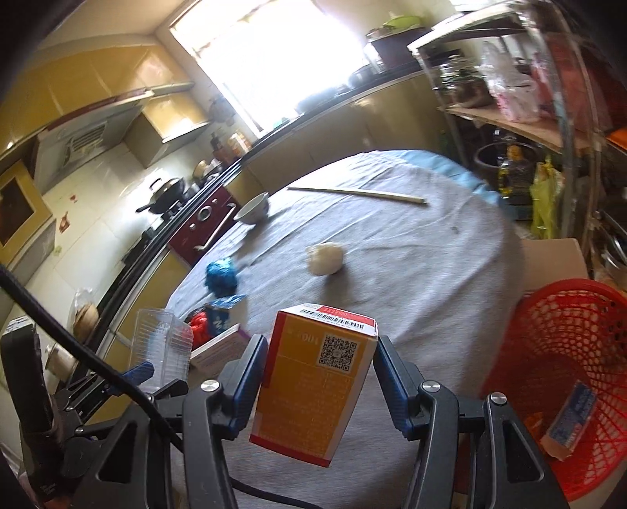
Query: What depth would a depth sensor at the camera report for the dark counter seen at <360, 88>? Roughly is fine. Answer in a sentence.
Result: The dark counter seen at <360, 88> lies at roughly 114 cm from the camera.
Query: Which is closer to where the photo was taken from, the surface at <216, 424> or the black wok seen at <164, 192>? Answer in a sentence.
Result: Between the surface at <216, 424> and the black wok seen at <164, 192>, the one that comes first in depth is the surface at <216, 424>.
Query: please estimate depth for the stove seen at <204, 219>
Roughly is fine. Answer in a sentence.
Result: The picture puts the stove seen at <204, 219> at a depth of 106 cm.
Query: Distance of the surface at <145, 181> from the lens? Roughly is fine. Answer in a sentence.
Result: The estimated depth of the surface at <145, 181> from the camera is 134 cm.
